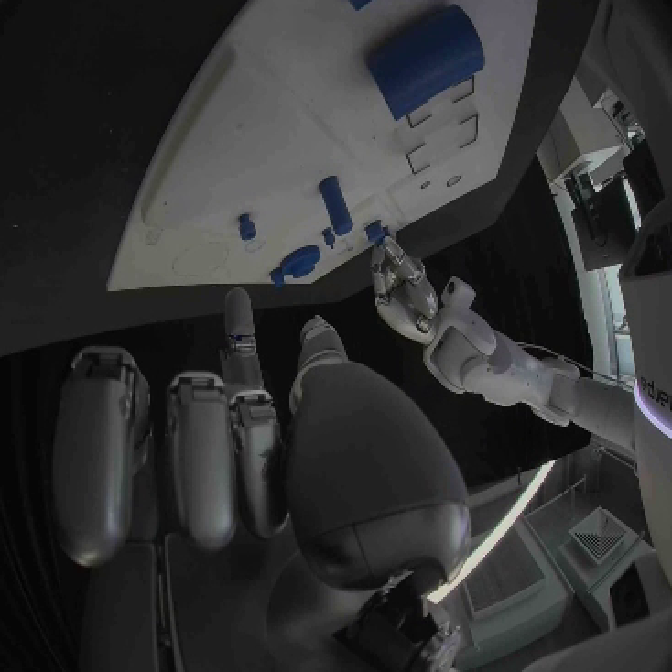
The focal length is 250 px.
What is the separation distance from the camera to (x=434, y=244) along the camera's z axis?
64.0 cm

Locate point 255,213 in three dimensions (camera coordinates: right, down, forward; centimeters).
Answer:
(-6.3, -8.2, 18.5)

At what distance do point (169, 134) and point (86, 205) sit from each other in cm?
7.4

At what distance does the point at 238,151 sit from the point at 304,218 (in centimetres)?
11.5

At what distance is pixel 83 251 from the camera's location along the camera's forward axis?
12.3 cm

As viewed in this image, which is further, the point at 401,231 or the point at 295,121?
the point at 401,231

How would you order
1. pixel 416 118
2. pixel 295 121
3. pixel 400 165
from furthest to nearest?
pixel 400 165, pixel 416 118, pixel 295 121

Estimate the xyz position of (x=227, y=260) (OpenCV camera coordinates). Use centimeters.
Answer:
(-12.2, -7.2, 26.2)

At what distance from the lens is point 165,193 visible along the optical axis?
0.377 feet

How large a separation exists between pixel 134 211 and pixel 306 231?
19.5 cm

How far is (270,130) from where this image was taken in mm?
120

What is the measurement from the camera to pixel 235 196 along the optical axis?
0.155 metres

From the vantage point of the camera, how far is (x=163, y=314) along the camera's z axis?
1.012ft

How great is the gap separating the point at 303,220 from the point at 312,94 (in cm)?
11.6

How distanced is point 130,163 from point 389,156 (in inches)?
8.20

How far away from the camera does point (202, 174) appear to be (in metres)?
0.121

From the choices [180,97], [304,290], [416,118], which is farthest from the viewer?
[304,290]

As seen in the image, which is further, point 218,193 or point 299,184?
point 299,184

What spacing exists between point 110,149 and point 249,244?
0.564ft

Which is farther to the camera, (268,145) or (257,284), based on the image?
(257,284)

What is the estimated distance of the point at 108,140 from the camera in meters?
0.079

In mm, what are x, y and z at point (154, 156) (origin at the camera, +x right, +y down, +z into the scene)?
(-103, -90, 106)

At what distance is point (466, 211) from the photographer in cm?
46.1
